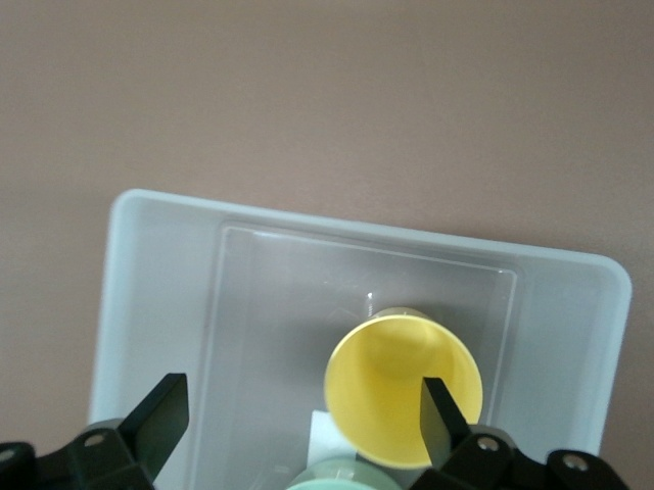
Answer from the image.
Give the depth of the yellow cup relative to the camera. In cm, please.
The range from the camera to the yellow cup is 27.5 cm.

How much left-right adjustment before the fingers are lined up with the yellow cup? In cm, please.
The left/right displacement of the yellow cup relative to the tool tip is 4.4 cm to the right.

